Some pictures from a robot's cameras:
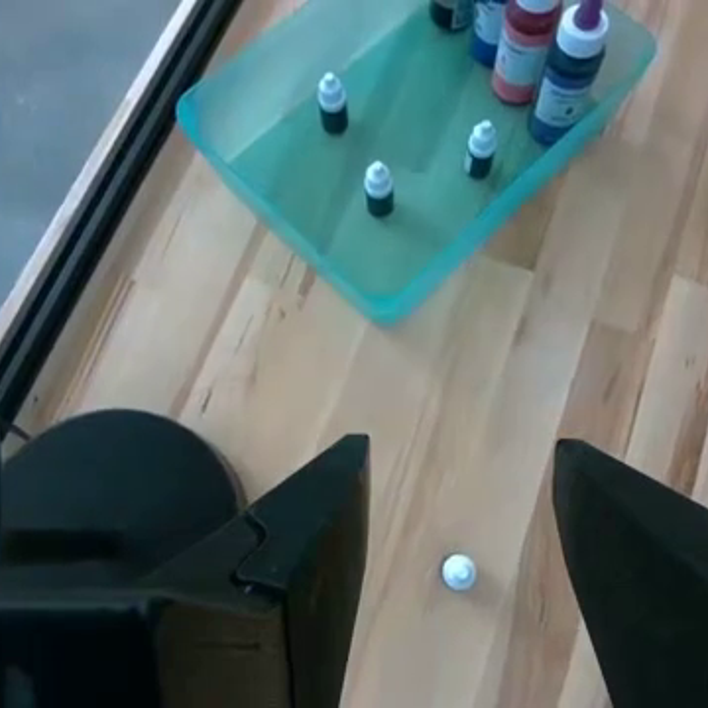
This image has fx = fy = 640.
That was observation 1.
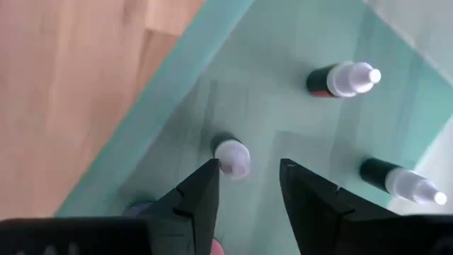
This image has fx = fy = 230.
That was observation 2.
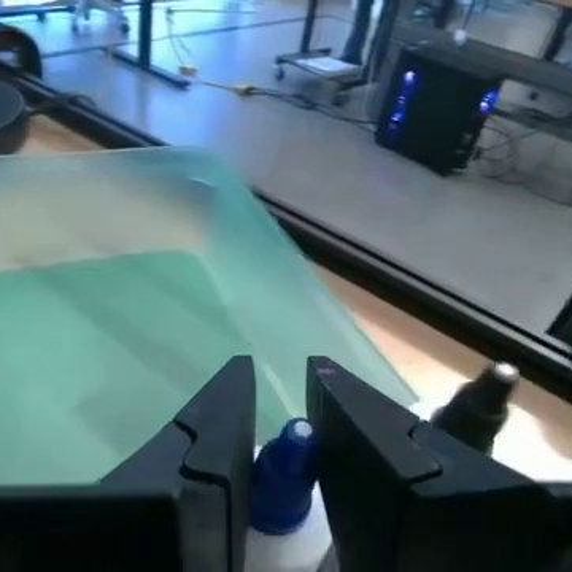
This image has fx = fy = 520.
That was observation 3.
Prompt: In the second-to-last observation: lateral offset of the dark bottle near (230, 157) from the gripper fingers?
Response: 1.1 cm left.

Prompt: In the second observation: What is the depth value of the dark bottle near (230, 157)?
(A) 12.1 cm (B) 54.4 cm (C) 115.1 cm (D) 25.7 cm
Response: (A) 12.1 cm

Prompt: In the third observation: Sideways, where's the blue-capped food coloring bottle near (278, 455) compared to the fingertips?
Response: 0.3 cm left.

